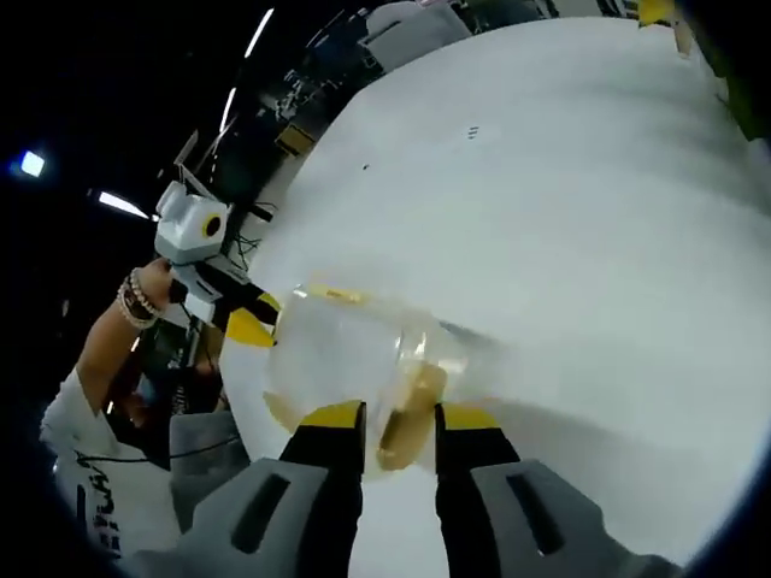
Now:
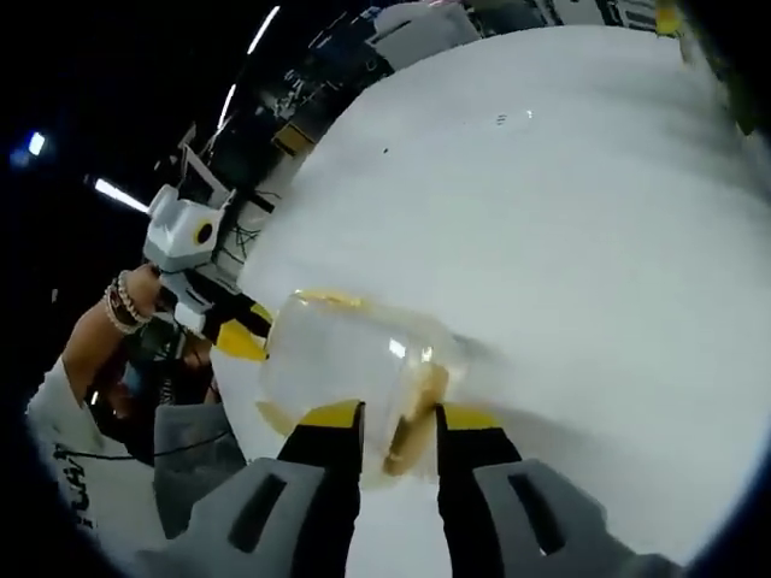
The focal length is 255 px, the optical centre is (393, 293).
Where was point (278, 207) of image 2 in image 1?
[276, 216]
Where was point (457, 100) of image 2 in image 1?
[436, 108]
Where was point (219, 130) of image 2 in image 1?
[222, 133]
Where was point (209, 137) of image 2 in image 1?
[212, 141]
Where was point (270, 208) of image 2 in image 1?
[269, 218]
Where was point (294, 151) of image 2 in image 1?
[297, 151]
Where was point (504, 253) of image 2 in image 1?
[459, 286]
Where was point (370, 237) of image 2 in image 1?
[348, 261]
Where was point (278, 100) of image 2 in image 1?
[279, 101]
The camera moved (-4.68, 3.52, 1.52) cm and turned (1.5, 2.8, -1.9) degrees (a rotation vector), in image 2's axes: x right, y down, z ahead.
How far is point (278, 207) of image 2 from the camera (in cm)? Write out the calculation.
Match in image 1: (276, 216)
Lens distortion: too large to triangulate
Depth ≈ 71.1 cm
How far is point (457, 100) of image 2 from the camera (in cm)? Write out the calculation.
Match in image 1: (436, 108)
Lens distortion: too large to triangulate
Depth ≈ 34.9 cm
